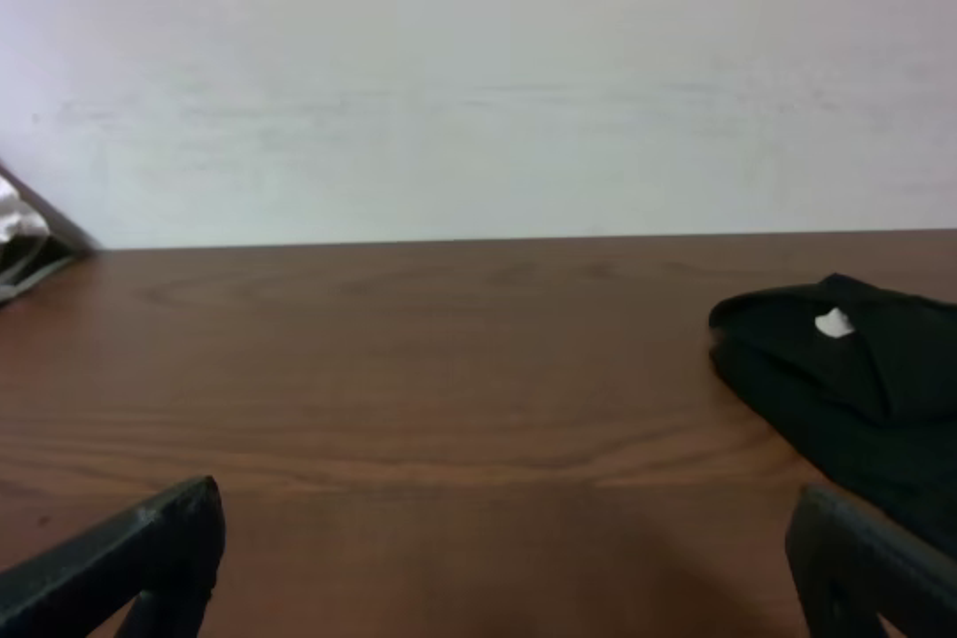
How far are the gripper fingertips from the black cloth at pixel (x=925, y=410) (inches)? Just the number.
=> 11.3
